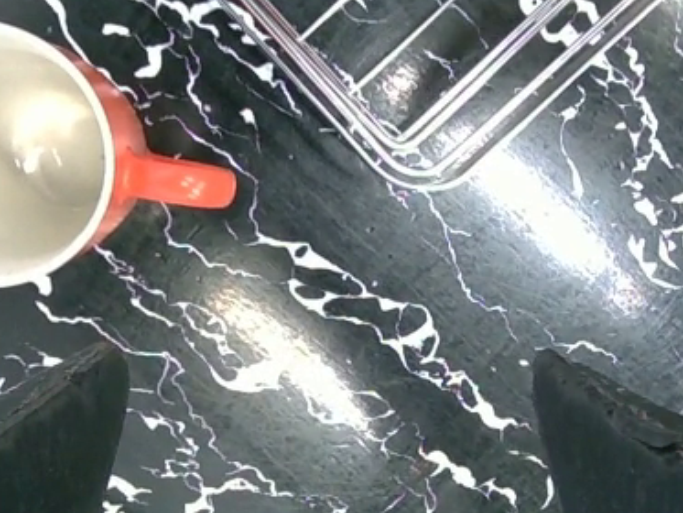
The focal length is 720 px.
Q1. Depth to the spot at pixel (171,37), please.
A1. Depth: 31.5 cm.

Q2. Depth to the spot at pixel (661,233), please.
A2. The depth is 34.2 cm.

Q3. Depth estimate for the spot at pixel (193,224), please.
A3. Around 32.8 cm.

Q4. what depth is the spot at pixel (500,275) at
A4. Around 34.1 cm.

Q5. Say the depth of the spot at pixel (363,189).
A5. The depth is 33.0 cm.

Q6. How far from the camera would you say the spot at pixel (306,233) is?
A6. Looks like 33.2 cm.

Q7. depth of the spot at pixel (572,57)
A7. 32.7 cm or so.

